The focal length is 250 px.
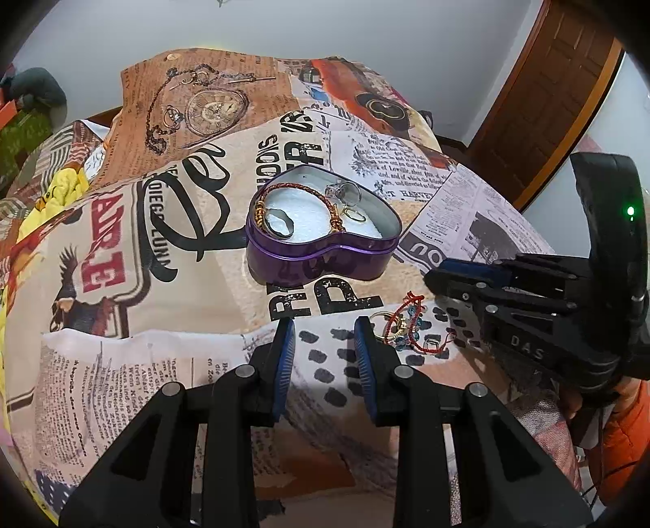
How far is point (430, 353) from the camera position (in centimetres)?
13.1

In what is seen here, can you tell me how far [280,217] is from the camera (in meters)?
0.156

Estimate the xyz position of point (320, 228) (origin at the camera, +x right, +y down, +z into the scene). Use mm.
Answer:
(-3, -21, 159)

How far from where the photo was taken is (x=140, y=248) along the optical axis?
0.152 metres

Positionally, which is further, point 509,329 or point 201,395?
point 509,329

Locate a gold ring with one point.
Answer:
[402, 325]

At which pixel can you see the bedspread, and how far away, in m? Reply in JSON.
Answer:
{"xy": [163, 244], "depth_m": 0.168}

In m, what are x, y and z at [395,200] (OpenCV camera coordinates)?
(0.069, -0.059, 0.233)

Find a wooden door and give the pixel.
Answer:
[544, 102]

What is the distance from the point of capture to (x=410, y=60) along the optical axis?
1.115 m

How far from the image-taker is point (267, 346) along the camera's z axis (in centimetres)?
9.7

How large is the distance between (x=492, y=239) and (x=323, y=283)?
199 mm

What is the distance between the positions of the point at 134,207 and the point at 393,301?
0.213 metres

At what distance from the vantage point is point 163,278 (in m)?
0.154

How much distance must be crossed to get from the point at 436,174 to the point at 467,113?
198.7 centimetres

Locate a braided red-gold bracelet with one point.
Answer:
(325, 199)

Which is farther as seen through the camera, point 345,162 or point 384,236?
point 345,162

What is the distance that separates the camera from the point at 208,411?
63 millimetres

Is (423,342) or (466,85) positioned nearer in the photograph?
(423,342)

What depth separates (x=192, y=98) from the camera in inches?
14.05

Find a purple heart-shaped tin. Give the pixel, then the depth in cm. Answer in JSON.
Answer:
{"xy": [325, 260], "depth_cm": 14.9}

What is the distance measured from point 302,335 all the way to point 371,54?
5.146ft
